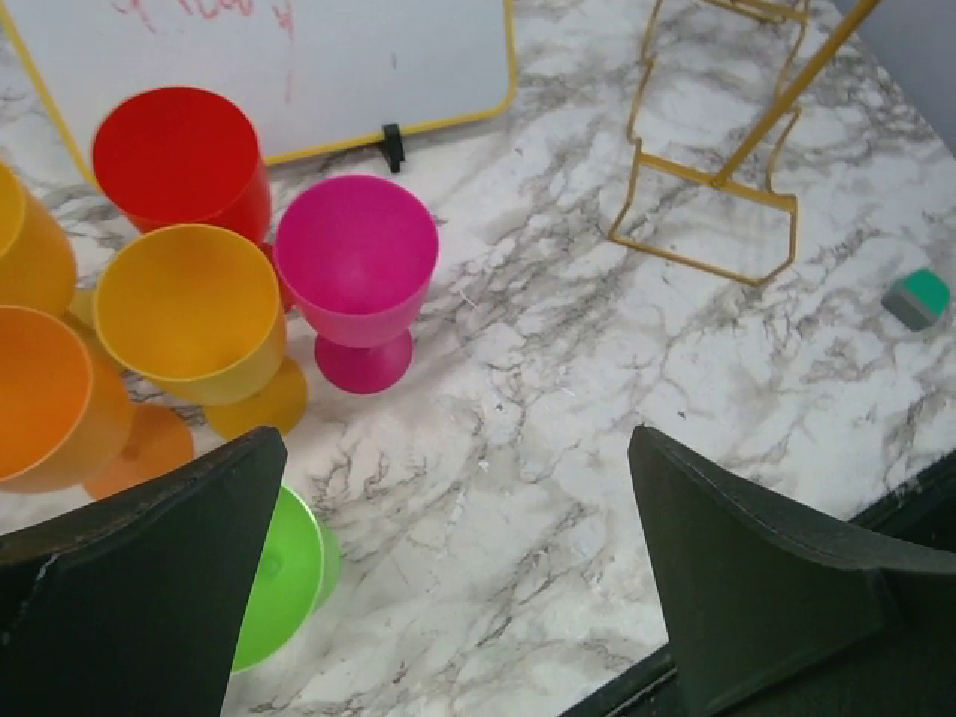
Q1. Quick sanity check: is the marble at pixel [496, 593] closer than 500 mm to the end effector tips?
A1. yes

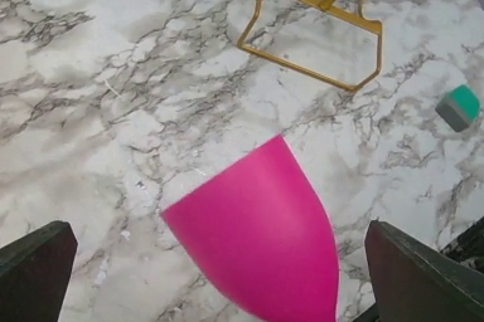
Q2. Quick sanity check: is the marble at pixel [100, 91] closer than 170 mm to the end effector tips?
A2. no

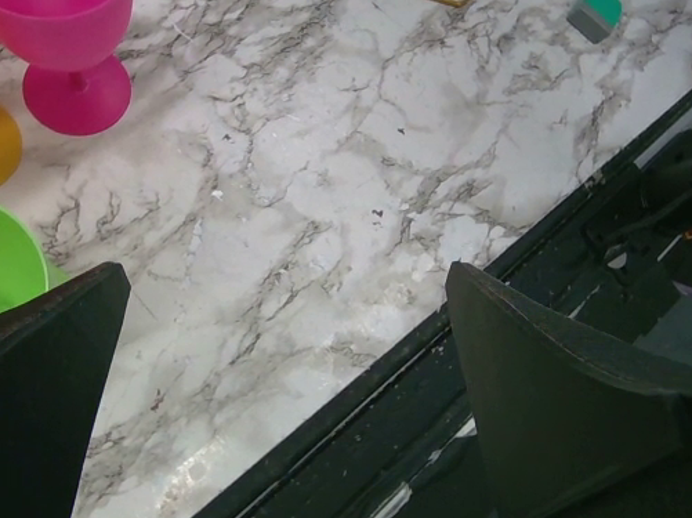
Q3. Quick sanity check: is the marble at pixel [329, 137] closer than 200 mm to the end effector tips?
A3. no

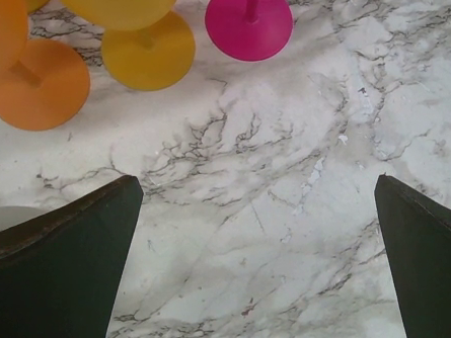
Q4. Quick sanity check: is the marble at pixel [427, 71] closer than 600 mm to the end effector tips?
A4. yes

